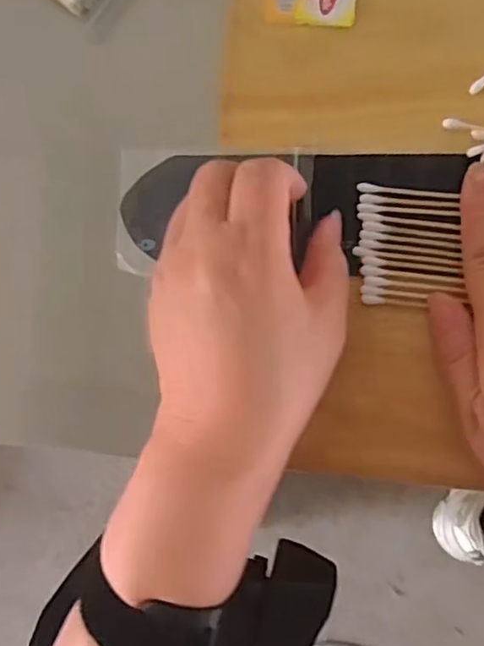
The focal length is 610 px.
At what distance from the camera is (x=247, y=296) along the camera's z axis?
9.25 inches

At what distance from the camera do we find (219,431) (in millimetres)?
237

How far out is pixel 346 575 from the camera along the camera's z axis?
2.621 feet

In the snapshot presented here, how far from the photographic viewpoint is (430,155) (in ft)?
0.960

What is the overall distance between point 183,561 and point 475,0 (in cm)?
29.1

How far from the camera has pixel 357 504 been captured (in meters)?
0.799

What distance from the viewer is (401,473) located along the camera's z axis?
30.4cm

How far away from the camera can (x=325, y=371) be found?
0.254m

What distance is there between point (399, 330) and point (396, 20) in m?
0.156

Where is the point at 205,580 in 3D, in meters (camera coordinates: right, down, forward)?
(-0.014, 0.097, 0.238)

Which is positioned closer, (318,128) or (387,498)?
(318,128)

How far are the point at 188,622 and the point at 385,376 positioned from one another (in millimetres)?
139

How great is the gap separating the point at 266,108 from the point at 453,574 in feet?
2.243

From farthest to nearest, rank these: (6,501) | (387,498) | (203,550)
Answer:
(6,501) → (387,498) → (203,550)

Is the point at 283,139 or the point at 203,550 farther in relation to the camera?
the point at 283,139

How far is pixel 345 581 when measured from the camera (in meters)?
0.799

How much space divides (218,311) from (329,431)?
3.92 inches

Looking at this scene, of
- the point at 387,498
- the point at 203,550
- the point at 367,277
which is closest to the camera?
the point at 203,550

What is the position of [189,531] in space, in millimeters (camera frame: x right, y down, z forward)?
(-20, 78, 234)

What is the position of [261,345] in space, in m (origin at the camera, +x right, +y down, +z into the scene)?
(0.008, 0.008, 0.237)

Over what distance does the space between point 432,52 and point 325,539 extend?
650mm

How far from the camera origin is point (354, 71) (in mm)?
300

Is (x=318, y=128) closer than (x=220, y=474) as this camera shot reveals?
No
